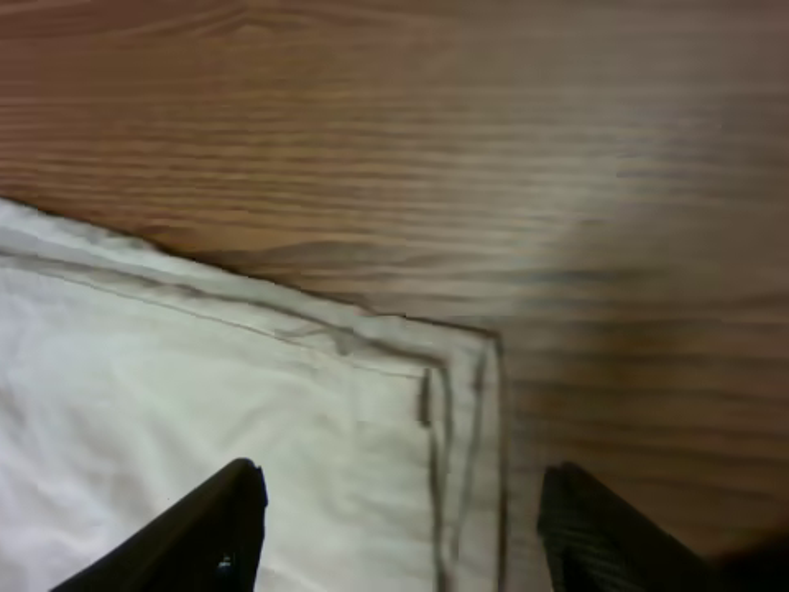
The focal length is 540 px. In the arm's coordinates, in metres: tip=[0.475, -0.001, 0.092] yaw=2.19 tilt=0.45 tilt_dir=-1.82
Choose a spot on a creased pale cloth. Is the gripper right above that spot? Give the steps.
Creased pale cloth: at (101, 367)
Where the gripper would land: (486, 369)
Offset right in the image ~ -0.181 m
Offset up in the image ~ -0.014 m
Image right, in the arm's axes = (cos(yaw), sin(yaw)) = (cos(2.19), sin(2.19)) = (-0.580, 0.814)
Image up, in the arm's axes = (-sin(yaw), cos(yaw)) = (-0.814, -0.580)
Move = offset right * image right + offset up * image up = -0.181 * (-0.580, 0.814) + (-0.014) * (-0.814, -0.580) = (0.116, -0.139) m
Target = tip + move = (0.475, -0.001) + (0.116, -0.139) = (0.591, -0.140) m
Length of the move = sqrt(0.116**2 + (-0.139)**2) = 0.181 m
Lined up (within 0.02 m)? 0.181 >= 0.02, so no
